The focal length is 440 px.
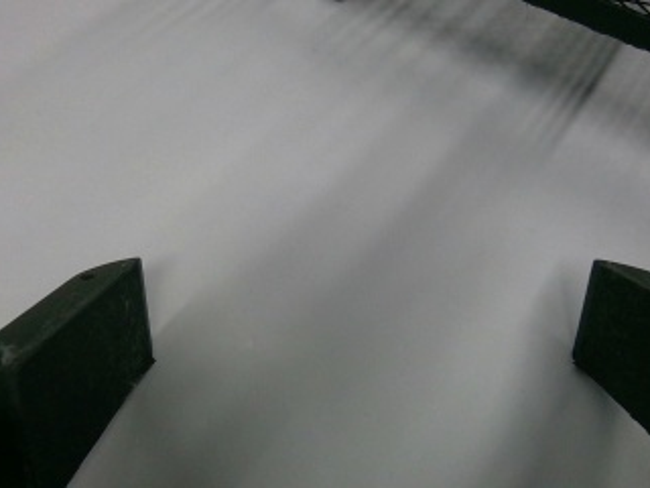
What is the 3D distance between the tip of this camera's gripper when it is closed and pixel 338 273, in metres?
0.027

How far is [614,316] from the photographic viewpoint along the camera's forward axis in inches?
3.61

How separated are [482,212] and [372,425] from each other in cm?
7.9

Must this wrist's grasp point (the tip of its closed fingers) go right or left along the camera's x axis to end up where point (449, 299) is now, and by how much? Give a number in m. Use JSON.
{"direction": "right", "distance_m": 0.029}

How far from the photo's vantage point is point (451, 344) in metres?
0.130

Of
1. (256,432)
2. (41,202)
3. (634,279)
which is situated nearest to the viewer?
(634,279)

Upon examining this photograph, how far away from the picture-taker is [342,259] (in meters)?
0.141

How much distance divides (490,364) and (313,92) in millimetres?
117

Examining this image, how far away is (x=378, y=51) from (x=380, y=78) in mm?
15

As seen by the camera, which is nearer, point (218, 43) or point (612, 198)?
point (612, 198)

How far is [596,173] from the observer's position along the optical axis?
0.524 ft

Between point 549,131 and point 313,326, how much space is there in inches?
4.64

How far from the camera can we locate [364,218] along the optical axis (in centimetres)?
14.8

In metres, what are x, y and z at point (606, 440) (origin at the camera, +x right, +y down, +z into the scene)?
(0.071, 0.049, 0.111)

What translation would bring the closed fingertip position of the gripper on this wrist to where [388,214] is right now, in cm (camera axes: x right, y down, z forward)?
(1.2, -1.6, 3.7)

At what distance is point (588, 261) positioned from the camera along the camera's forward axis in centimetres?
14.5

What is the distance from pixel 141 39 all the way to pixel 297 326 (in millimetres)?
139

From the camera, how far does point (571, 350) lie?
0.433 feet

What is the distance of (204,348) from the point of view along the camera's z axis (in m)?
0.127

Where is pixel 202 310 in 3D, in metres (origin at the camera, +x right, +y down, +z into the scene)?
(-0.037, 0.020, 0.132)

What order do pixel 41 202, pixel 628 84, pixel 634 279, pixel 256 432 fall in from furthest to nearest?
pixel 628 84 > pixel 41 202 > pixel 256 432 > pixel 634 279

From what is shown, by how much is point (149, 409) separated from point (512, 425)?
0.320 ft

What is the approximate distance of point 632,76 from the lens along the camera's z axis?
183 mm

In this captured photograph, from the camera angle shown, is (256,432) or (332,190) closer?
(256,432)

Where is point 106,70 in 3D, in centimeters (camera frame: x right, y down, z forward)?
(-8.7, -6.9, 17.3)

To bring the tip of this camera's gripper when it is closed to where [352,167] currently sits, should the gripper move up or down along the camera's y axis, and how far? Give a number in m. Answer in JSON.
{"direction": "up", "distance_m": 0.034}

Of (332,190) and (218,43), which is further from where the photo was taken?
(218,43)
